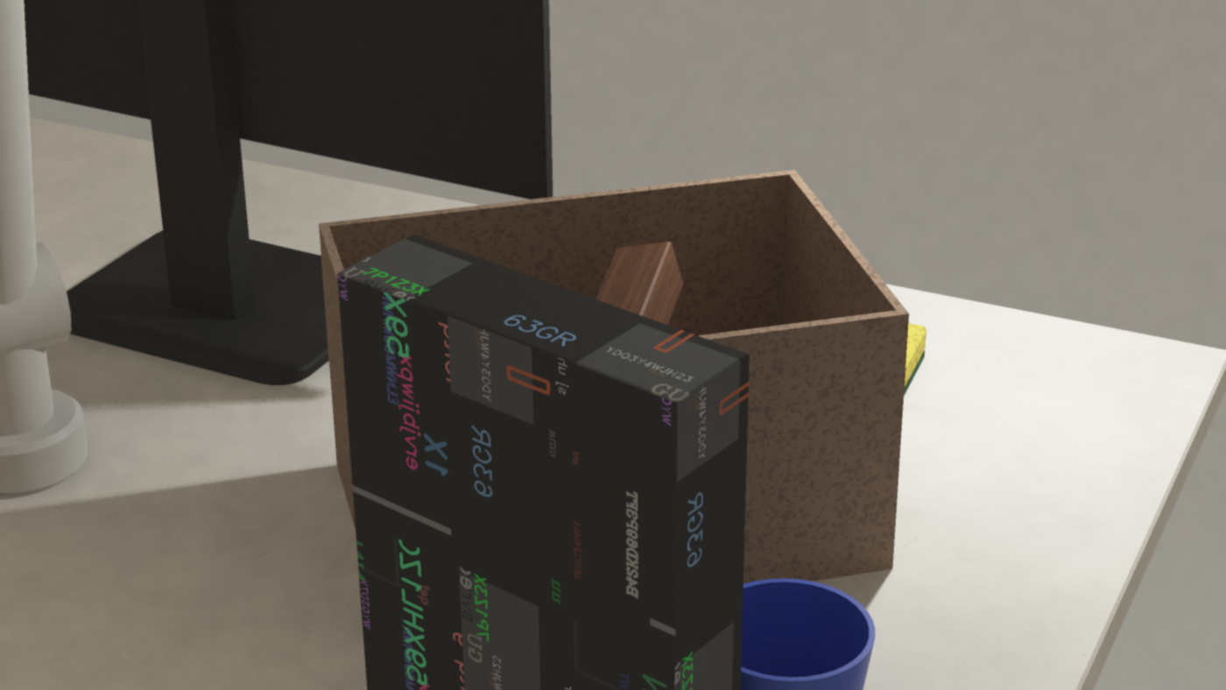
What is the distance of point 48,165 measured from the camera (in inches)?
72.81

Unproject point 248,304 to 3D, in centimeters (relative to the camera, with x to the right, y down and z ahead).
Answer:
(-25.8, -2.9, 160.0)

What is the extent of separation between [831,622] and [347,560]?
33.0 cm

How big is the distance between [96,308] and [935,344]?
59.2cm

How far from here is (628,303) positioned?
1.300m

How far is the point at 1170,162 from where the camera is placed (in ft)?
12.867

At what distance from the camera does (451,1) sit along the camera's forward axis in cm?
142.1

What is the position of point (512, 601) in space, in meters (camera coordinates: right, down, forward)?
(-0.048, 0.122, 1.080)

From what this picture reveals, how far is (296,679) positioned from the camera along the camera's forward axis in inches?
48.94

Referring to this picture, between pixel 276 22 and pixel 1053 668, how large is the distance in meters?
0.654

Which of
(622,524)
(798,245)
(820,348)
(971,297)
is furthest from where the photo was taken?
(971,297)

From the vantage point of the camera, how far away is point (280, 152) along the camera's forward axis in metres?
3.979

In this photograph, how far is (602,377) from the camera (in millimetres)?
982

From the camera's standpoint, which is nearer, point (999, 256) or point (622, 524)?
point (622, 524)

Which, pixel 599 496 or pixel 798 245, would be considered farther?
pixel 798 245

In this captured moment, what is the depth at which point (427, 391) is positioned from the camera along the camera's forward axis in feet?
3.474

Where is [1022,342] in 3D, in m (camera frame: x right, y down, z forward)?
(0.285, -0.002, 1.576)

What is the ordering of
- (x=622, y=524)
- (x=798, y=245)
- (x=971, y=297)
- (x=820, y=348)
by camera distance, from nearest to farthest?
1. (x=622, y=524)
2. (x=820, y=348)
3. (x=798, y=245)
4. (x=971, y=297)

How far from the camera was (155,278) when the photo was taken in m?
1.647

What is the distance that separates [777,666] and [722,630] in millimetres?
130

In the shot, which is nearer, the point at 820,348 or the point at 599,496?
the point at 599,496

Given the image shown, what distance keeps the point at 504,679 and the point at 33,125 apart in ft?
3.249

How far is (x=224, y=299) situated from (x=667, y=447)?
684mm
